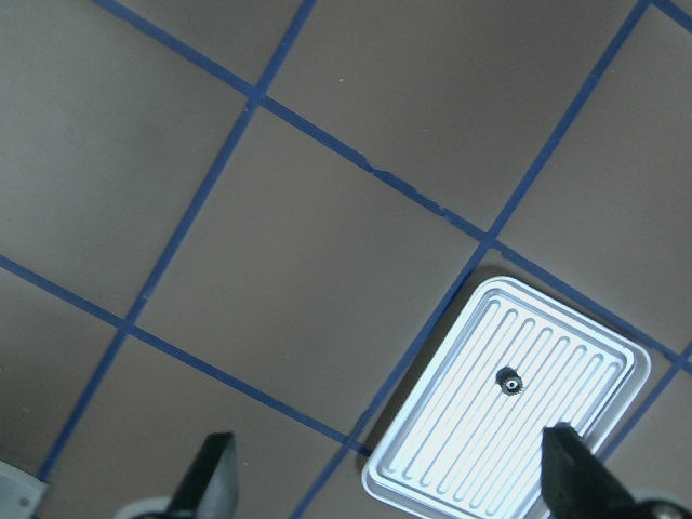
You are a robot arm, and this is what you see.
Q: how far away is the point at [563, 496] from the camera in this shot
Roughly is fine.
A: roughly 130 mm
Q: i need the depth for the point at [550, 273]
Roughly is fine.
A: roughly 464 mm
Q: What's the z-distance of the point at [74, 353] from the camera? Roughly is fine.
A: roughly 463 mm
